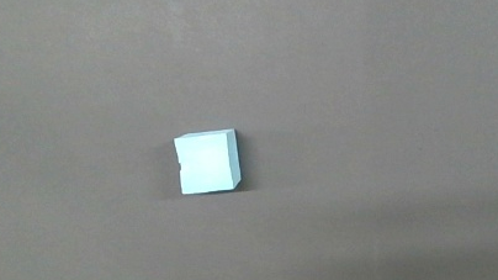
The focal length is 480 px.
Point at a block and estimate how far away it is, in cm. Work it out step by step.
Pixel: (207, 154)
Edges: (204, 132), (212, 191)
Span in the image = sqrt((212 - 204)^2 + (191 - 132)^2) = 60 px
Actual span ≈ 6.5 cm
Distance from the camera = focal length * actual span / span in the image = 480 * 6.5 / 60 = 52.0 cm
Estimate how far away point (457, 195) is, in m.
0.59
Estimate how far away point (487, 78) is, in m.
0.56
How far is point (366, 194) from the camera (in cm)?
58.7
